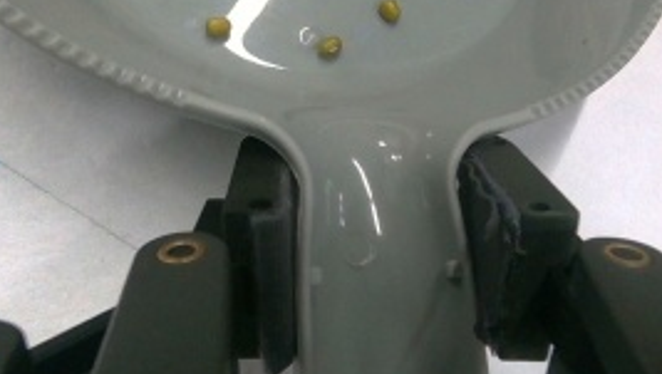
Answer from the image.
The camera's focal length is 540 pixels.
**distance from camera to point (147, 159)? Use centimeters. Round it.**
Depth: 11 centimeters.

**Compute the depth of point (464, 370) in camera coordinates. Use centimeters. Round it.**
Roughly 8 centimeters from the viewpoint.

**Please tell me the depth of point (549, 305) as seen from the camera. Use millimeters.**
About 72 millimeters.

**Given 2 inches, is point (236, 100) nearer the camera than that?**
no

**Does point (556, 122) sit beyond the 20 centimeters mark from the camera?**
no

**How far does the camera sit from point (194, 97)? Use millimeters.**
I'd say 80 millimeters.

